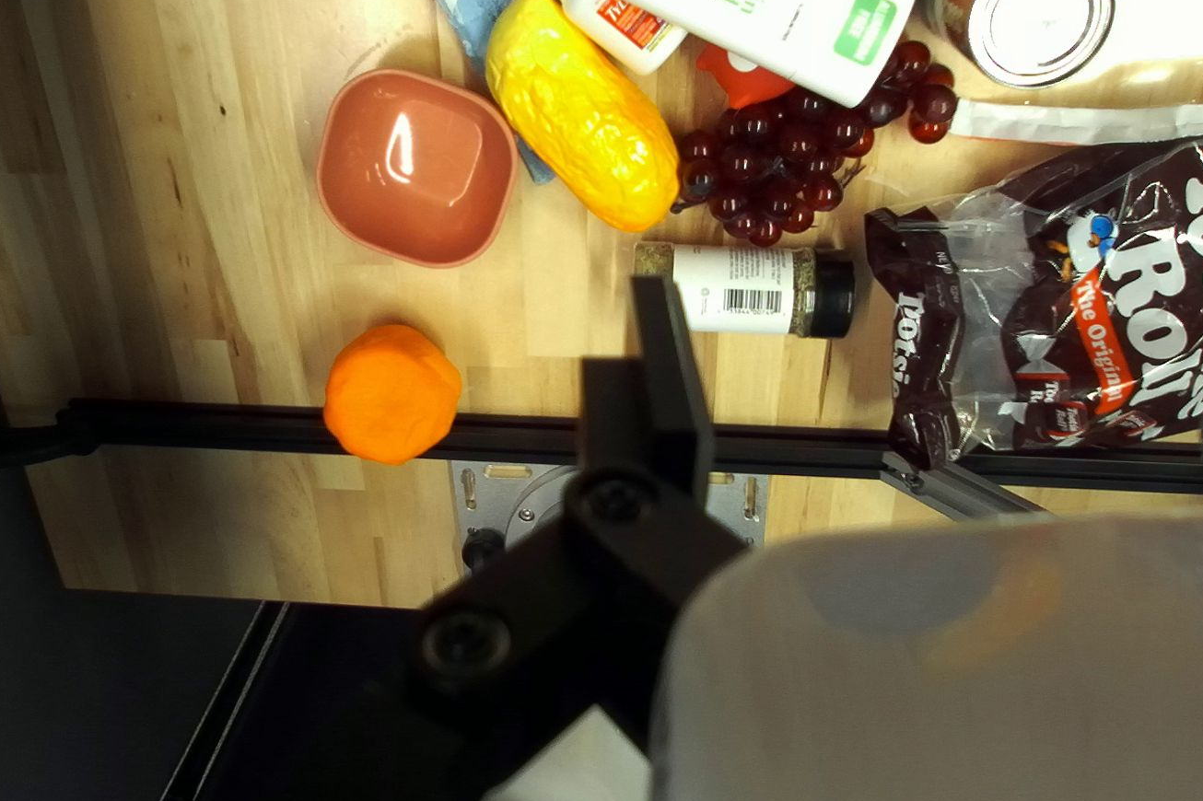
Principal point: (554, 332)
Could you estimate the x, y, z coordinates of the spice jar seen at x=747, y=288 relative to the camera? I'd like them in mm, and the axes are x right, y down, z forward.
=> (93, -15, 468)
